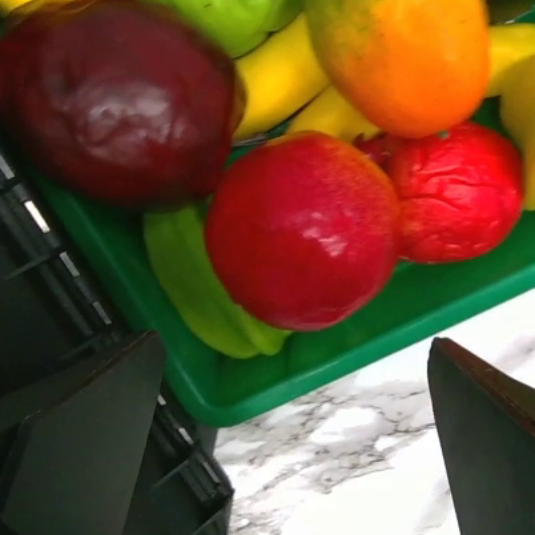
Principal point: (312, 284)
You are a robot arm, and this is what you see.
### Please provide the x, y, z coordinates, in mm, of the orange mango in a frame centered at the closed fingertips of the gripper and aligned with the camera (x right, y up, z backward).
37, 97, -16

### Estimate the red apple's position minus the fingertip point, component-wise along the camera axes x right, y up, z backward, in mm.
3, 36, -21

